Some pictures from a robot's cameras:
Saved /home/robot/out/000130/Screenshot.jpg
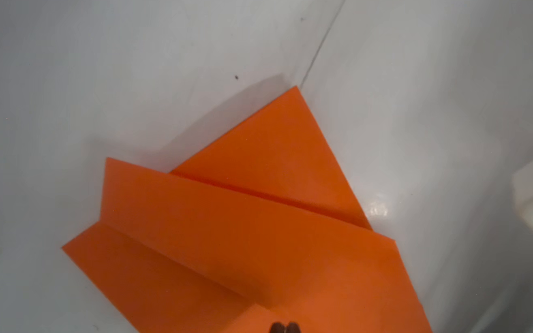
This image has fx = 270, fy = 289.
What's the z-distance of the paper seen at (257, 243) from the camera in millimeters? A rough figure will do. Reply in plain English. Approximately 105 millimeters.
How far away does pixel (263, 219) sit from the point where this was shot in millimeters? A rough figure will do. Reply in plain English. 104 millimeters, roughly.
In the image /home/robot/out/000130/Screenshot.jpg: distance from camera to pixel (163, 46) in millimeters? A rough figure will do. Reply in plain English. Around 95 millimeters.
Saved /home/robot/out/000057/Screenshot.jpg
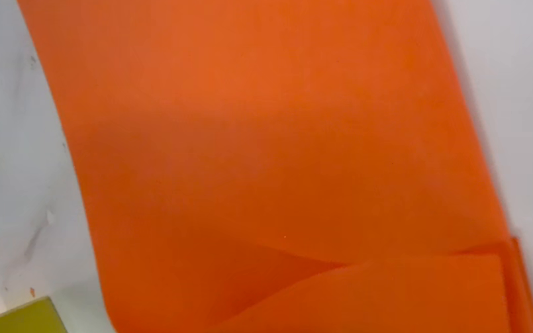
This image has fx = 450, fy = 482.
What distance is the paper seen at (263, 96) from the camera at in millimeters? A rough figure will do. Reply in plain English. Roughly 89 millimeters from the viewpoint.
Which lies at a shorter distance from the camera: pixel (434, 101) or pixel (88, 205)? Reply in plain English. Pixel (434, 101) is the nearer one.
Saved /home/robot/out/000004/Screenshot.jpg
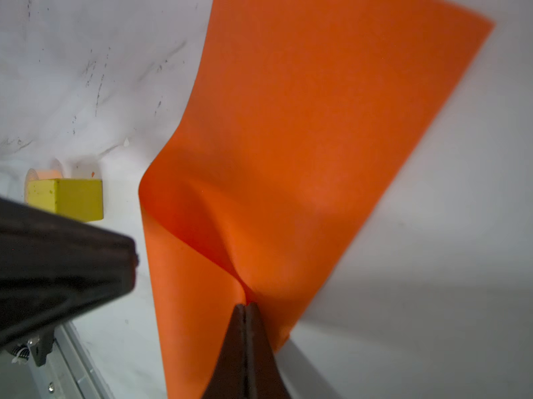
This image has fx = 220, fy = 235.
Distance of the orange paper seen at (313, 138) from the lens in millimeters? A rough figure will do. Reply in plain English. Around 77 millimeters.
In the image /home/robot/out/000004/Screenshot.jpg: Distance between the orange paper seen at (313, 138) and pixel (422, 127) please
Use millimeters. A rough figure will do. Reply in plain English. Roughly 30 millimeters in a straight line.
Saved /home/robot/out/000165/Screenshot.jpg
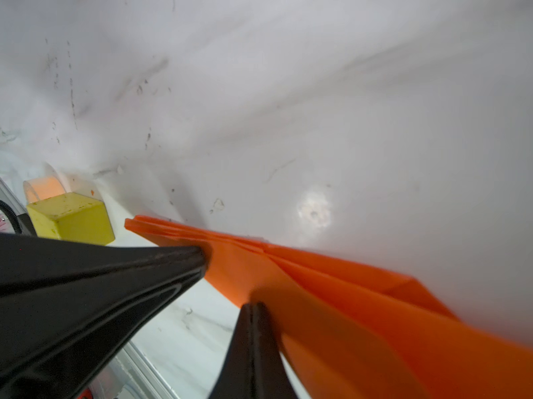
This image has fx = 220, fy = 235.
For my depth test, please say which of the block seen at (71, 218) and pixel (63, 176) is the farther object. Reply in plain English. I'd go with pixel (63, 176).
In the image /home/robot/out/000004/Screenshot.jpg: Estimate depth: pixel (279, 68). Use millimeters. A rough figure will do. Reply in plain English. The camera is 79 millimeters from pixel (279, 68).
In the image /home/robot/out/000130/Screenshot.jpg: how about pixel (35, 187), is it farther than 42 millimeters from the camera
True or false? True
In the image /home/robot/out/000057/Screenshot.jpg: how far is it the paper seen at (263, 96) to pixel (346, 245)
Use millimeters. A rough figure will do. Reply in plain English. roughly 31 millimeters
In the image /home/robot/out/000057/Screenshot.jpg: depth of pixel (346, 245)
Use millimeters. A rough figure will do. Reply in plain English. Around 83 millimeters.
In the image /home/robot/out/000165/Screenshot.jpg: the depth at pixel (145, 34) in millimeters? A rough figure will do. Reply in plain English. Its depth is about 80 millimeters.
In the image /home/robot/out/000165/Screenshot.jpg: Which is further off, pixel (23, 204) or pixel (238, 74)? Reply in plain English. Farther: pixel (23, 204)
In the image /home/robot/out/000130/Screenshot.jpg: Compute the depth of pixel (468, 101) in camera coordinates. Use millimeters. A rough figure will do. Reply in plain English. About 109 millimeters from the camera.
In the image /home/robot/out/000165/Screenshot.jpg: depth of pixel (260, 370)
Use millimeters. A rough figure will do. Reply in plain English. Close to 63 millimeters.
